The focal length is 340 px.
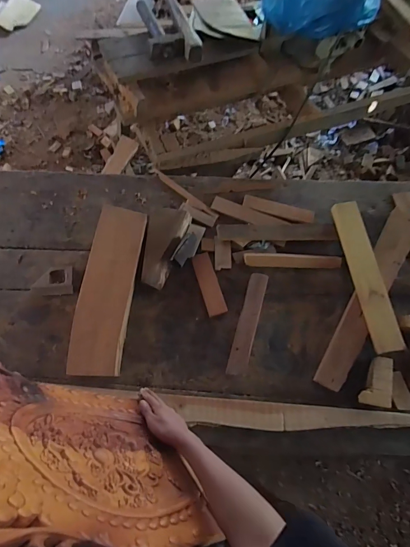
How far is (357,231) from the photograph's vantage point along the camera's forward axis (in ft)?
3.453

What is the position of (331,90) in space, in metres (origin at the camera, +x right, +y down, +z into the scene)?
(0.802, -1.175, 2.460)

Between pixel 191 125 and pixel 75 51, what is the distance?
96.6cm

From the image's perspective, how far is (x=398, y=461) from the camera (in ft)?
4.828

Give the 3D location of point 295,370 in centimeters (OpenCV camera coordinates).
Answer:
(23.6, 26.6, 91.6)

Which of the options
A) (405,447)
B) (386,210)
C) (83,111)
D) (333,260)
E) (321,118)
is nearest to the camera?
(405,447)

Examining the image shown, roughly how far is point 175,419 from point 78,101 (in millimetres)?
2163

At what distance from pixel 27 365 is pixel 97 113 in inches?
71.00

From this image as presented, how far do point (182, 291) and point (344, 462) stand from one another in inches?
44.10

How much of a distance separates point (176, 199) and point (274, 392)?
63.8 centimetres

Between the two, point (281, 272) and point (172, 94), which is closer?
point (281, 272)

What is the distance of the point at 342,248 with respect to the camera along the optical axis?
3.520 ft

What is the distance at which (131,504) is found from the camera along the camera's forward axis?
18.66 inches

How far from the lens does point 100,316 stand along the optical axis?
0.825 m

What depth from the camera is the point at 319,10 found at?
3.700 ft

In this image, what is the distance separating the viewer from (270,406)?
0.846 m

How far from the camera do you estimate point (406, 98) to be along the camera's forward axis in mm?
1544

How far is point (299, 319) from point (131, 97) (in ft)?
2.919

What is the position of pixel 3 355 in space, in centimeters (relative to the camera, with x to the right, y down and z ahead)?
(-54.0, 22.0, 82.1)

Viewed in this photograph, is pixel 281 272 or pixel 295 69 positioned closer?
pixel 281 272

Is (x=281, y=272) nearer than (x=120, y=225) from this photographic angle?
No

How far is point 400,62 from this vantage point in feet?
4.702

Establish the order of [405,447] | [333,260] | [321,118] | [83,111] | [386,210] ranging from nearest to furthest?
[405,447]
[333,260]
[386,210]
[321,118]
[83,111]
